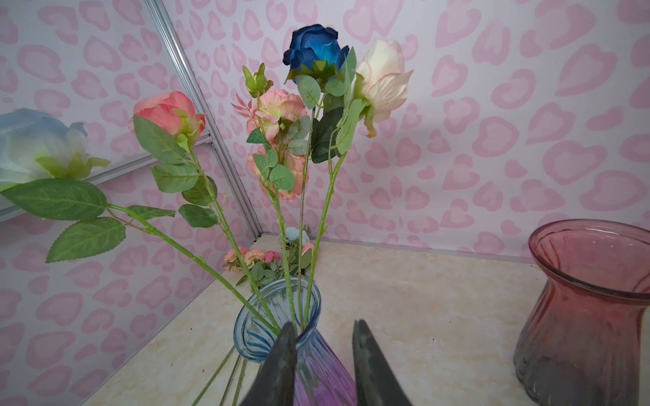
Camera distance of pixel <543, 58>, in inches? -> 13.8 inches
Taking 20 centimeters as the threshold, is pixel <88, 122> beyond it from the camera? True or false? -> True
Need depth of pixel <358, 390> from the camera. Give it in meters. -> 0.079 meters
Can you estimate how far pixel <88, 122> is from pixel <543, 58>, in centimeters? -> 94.6 centimeters
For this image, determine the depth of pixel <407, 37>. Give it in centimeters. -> 42.6 centimeters
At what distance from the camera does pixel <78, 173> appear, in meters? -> 0.217 meters
